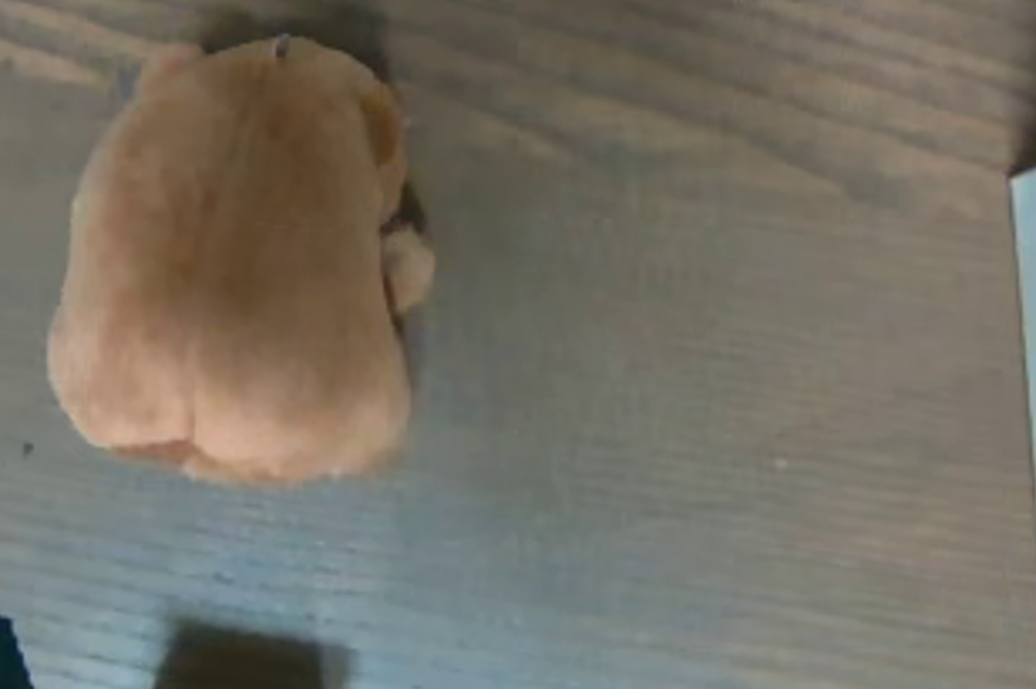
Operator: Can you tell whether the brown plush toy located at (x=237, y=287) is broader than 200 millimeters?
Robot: no
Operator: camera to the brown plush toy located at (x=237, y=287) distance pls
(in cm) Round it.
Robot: approximately 23 centimeters
